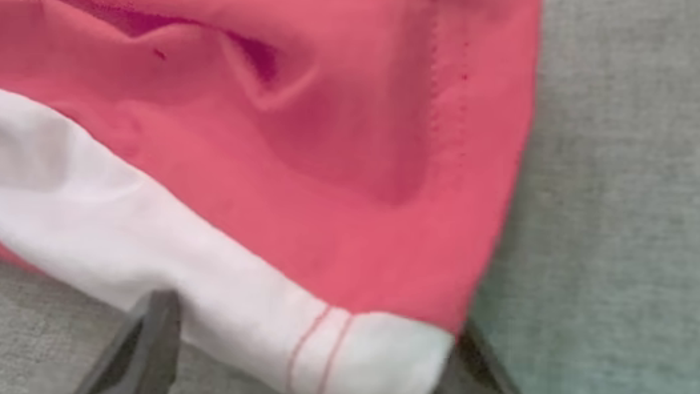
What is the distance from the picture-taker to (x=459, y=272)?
98mm

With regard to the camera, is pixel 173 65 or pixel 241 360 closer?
pixel 241 360

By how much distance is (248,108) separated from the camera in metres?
0.136

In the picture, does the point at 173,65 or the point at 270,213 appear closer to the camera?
the point at 270,213

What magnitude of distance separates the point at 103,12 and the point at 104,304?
0.086 m

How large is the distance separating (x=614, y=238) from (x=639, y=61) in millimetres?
45

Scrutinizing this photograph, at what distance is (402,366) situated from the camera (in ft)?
0.303

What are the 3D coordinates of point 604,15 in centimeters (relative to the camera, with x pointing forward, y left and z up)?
(15.0, -5.4, 3.9)

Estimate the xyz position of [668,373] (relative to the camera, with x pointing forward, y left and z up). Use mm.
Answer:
(94, -44, -25)

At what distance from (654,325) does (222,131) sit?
8.7 centimetres

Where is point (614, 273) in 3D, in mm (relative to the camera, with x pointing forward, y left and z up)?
(106, -41, -12)

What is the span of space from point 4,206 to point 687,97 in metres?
0.138

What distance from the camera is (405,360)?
0.304ft

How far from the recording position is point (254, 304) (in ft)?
0.340

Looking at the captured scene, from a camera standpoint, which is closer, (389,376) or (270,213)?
(389,376)

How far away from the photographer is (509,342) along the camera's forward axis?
10.2 centimetres

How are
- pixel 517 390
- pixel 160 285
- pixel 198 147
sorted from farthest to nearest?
1. pixel 198 147
2. pixel 160 285
3. pixel 517 390

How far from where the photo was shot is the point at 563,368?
0.098 meters

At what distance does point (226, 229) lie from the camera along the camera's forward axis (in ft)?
0.383

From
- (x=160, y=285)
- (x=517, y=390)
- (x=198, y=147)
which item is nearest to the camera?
(x=517, y=390)

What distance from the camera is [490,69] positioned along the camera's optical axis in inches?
4.58

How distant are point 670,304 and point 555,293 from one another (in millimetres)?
16

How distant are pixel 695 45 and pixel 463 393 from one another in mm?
91
